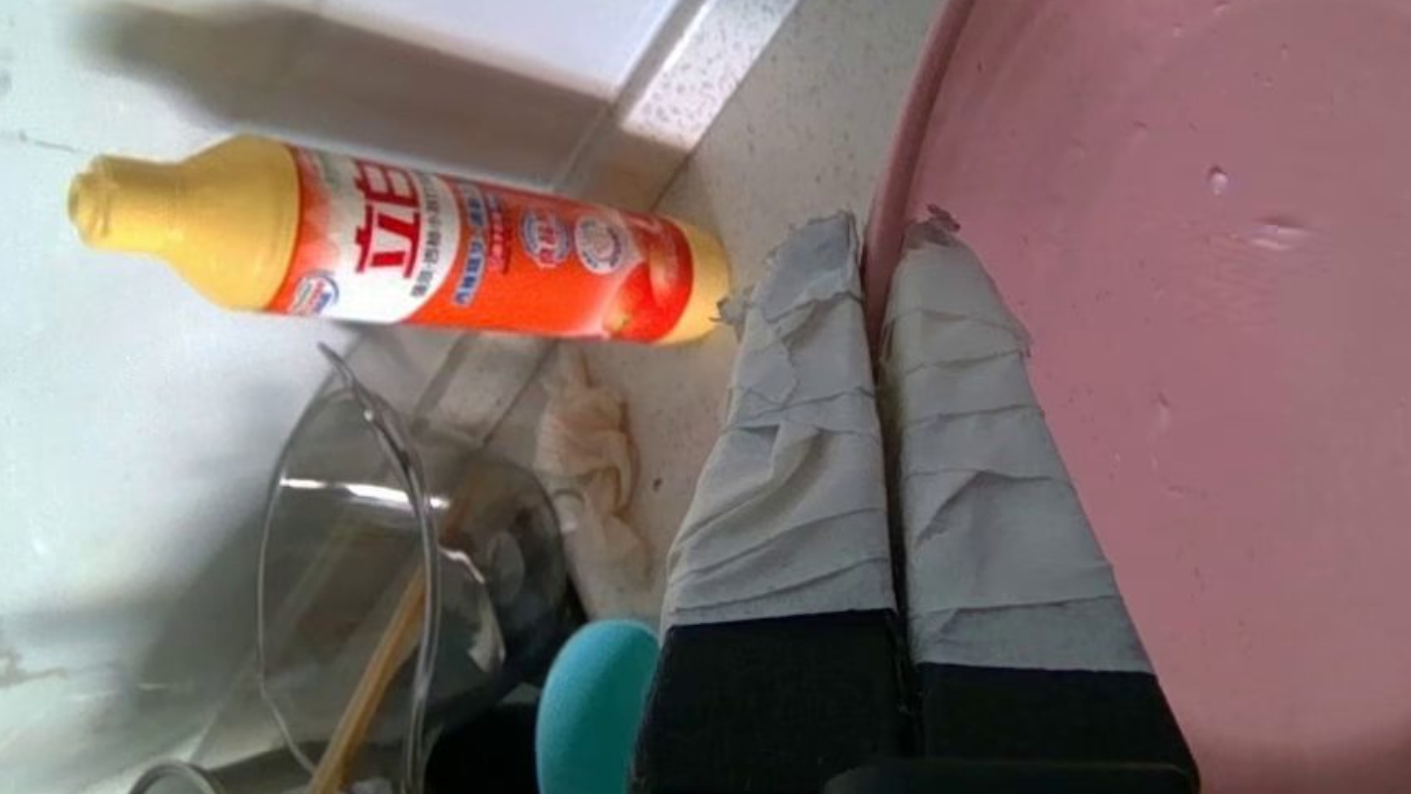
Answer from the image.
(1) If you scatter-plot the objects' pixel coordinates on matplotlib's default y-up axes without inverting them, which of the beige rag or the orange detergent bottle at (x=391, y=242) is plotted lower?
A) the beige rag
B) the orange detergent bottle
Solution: B
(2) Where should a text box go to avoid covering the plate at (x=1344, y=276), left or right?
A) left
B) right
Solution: A
